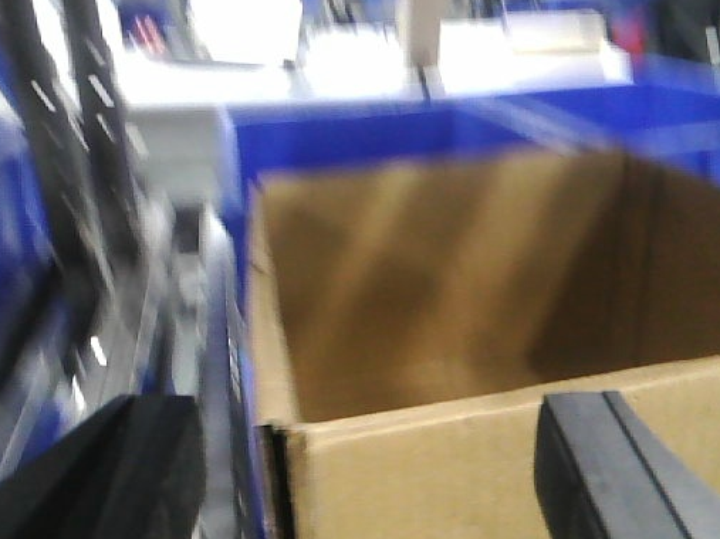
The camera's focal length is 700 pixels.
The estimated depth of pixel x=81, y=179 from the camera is 0.815 meters.
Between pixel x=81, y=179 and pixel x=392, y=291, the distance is 0.438 meters.
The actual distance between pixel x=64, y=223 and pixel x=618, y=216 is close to 0.593 meters.
